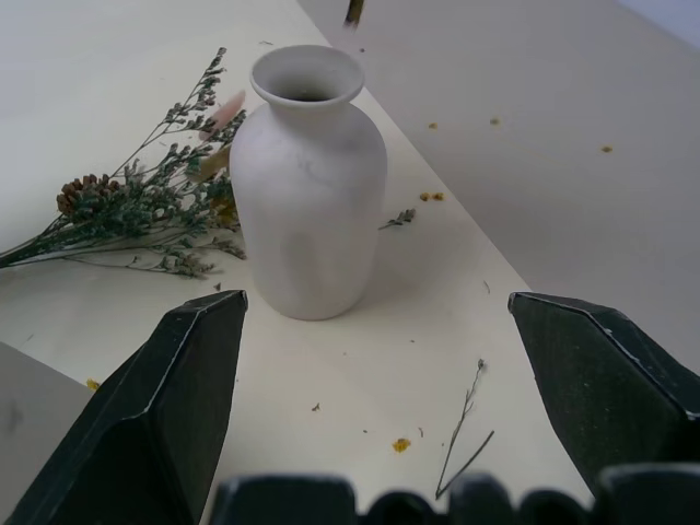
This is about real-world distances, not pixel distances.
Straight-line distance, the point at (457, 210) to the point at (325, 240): 16 centimeters.
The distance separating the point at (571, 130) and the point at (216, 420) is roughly 44 centimeters.
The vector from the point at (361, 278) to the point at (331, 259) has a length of 3 centimeters.
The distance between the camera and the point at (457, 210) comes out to 33 centimeters.
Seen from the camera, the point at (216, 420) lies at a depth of 8 centimeters.
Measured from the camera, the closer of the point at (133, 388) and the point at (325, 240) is the point at (133, 388).
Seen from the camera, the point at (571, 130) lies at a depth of 42 centimeters.
